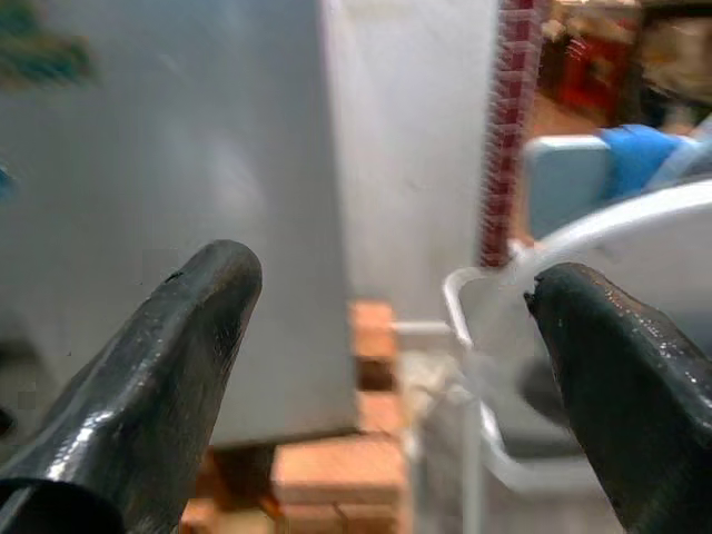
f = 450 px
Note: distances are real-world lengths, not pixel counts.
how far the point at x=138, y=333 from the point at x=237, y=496 Approx. 0.960 meters.
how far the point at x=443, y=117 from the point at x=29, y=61 Approx. 0.666 meters.
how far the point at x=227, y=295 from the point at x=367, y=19 Approx. 0.857 meters.
